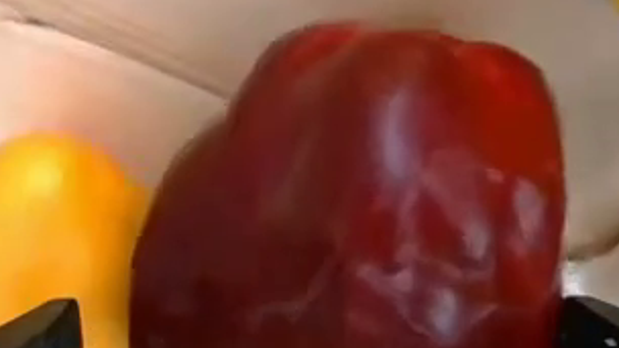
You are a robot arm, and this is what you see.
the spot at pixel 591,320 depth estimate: 10 cm.
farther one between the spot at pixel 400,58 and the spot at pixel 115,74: The spot at pixel 115,74.
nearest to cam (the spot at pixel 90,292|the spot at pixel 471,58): The spot at pixel 471,58.
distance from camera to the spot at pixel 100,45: 13 cm.
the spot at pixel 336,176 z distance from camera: 9 cm.
